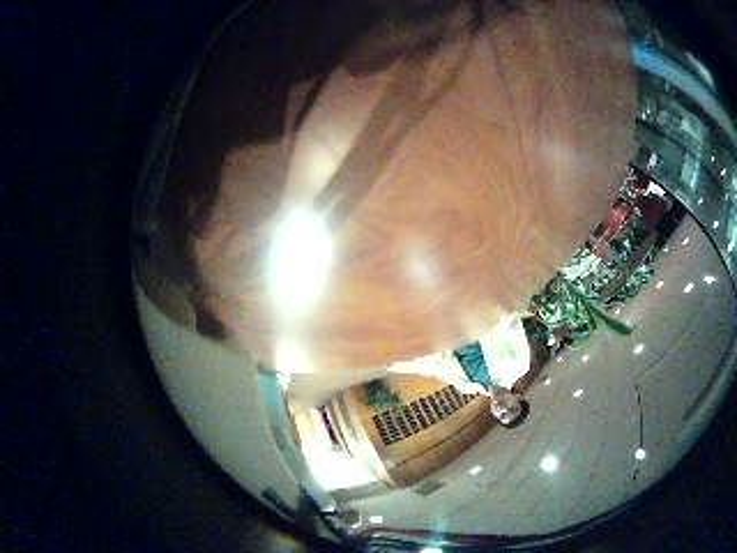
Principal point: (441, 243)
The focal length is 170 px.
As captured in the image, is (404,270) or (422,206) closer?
(422,206)

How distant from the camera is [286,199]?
0.050 m

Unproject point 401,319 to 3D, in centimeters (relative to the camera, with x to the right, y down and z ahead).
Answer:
(-3.8, 7.1, 15.2)

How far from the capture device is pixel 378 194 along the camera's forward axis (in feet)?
0.226

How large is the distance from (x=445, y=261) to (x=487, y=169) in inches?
2.67

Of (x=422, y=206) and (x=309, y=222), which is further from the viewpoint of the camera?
(x=422, y=206)

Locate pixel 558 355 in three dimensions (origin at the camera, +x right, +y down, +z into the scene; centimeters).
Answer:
(411.0, 397.9, 467.2)

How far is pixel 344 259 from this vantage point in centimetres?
8.1

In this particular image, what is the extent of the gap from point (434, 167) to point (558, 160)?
0.106 metres

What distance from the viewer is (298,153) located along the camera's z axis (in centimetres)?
4.3

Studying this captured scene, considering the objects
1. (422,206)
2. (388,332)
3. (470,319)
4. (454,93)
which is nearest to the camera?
(454,93)

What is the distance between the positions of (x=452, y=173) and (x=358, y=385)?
505.9cm

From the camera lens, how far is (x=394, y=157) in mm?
62

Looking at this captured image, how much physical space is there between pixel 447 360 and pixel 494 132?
105.3 cm

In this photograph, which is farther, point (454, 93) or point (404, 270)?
point (404, 270)

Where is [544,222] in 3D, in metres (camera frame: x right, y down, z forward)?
(0.108, -0.022, 0.166)

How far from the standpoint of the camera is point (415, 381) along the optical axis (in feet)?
12.589

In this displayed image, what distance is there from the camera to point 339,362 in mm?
161

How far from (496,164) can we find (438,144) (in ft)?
0.124

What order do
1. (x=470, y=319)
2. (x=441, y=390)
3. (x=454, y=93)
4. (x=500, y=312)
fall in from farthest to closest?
(x=441, y=390)
(x=500, y=312)
(x=470, y=319)
(x=454, y=93)

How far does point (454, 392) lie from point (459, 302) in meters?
5.706

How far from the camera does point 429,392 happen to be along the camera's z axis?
371.5 cm

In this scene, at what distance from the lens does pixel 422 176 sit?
0.240 feet
